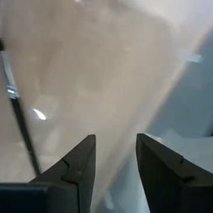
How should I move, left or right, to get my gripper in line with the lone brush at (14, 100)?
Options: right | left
left

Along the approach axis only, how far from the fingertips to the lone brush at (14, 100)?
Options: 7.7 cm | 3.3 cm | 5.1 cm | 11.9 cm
3.3 cm

